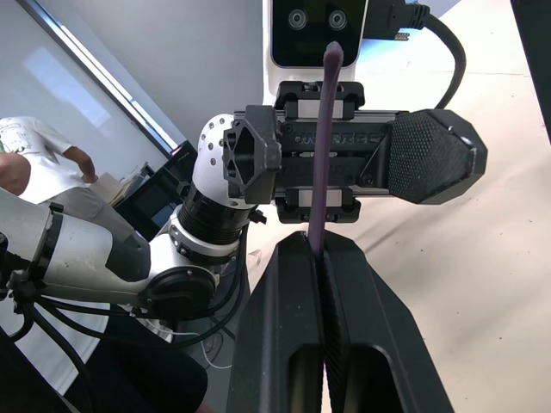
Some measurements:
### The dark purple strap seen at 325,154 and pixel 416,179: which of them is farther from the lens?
pixel 416,179

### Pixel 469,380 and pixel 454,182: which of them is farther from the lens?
pixel 469,380

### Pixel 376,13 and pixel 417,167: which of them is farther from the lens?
pixel 376,13

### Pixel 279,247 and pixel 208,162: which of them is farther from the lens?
pixel 208,162

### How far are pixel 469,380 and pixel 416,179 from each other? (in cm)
~14.6 cm

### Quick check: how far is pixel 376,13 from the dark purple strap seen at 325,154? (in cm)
~9.7 cm

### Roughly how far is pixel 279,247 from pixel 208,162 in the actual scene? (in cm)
~18.2 cm

